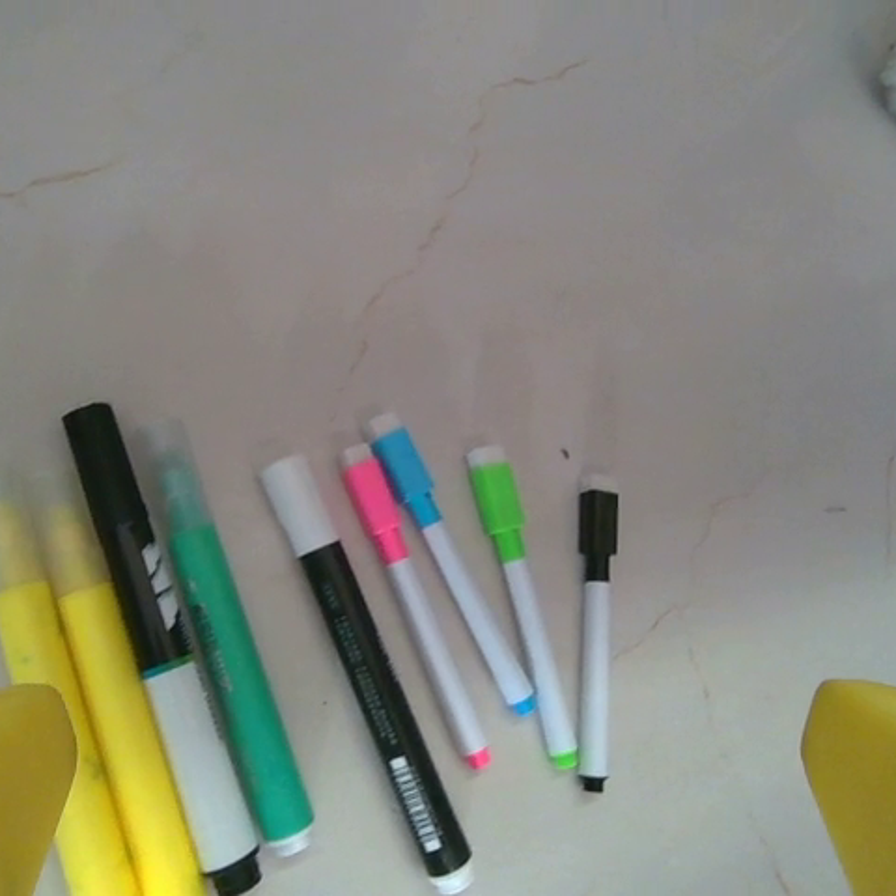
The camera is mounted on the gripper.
If columns are counted from the image's right edge, is the black cap near (596, 514)'s column number minus the pink cap near (370, 490)'s positive or negative? negative
Suppose a hand passes sideways just in front of the lens, blocking the black cap near (596, 514) earlier than the pink cap near (370, 490). From which side, right or left, did it enter? right
